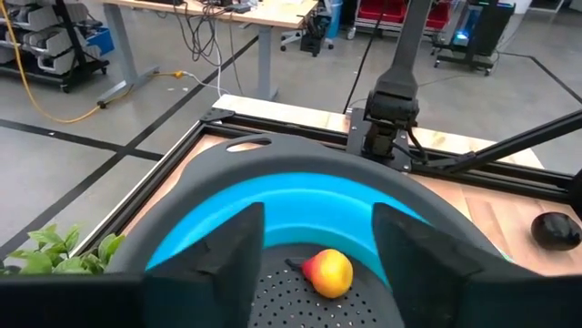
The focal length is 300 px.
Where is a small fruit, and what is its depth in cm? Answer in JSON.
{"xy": [328, 270], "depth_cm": 19.9}
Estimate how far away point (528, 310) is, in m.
0.044
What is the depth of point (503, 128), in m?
2.450
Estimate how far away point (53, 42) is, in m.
2.264
